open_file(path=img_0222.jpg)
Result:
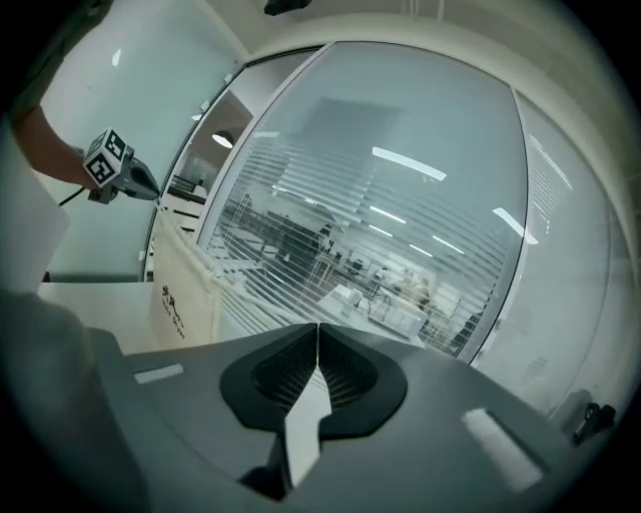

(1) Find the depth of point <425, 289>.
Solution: 0.346 m
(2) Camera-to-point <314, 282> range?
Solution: 0.440 m
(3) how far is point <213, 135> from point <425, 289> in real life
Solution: 4.036 m
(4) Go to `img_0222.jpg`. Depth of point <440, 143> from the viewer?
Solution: 0.341 m
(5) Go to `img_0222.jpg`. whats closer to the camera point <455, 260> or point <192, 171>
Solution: point <455, 260>
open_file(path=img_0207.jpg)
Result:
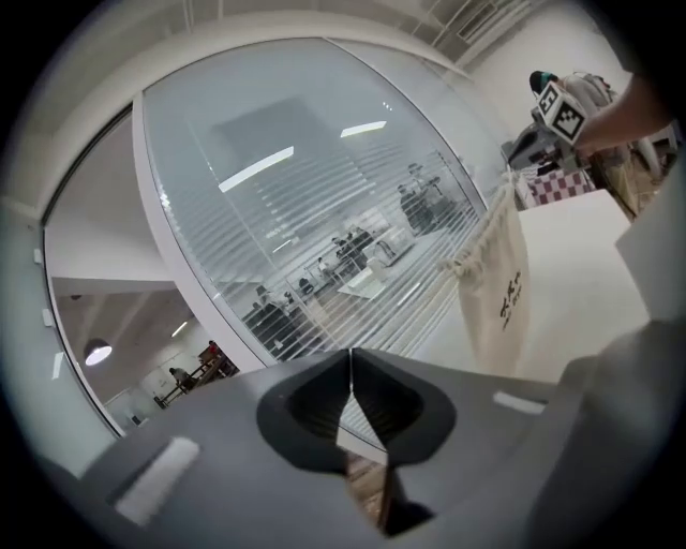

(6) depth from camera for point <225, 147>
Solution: 0.326 m
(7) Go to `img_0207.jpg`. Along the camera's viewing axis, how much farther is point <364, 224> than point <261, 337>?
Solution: 0.107 m
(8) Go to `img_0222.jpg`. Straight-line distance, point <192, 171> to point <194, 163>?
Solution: 0.182 m
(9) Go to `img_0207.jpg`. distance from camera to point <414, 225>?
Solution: 0.502 m
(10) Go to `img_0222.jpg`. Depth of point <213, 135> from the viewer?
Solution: 2.277 m
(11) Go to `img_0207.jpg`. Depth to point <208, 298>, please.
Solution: 0.288 m
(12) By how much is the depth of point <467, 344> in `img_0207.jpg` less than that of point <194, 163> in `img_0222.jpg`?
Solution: 2.028 m
